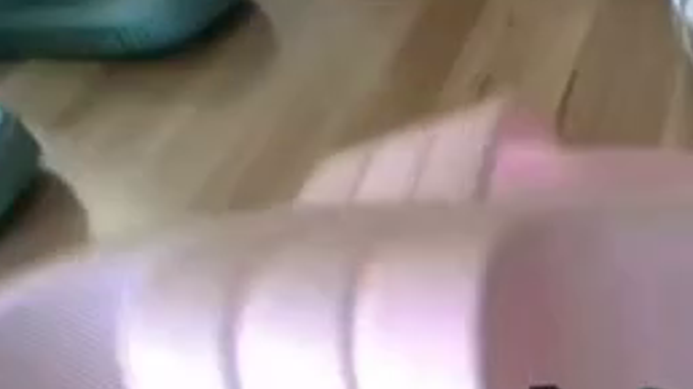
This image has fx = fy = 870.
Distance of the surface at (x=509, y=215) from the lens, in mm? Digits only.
156

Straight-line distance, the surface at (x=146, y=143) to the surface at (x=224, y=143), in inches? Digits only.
1.6

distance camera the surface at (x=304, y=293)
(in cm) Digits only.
15.7

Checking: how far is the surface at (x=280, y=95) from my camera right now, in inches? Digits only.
16.6

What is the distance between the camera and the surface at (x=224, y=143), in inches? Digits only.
15.9

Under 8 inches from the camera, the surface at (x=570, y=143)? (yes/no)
No

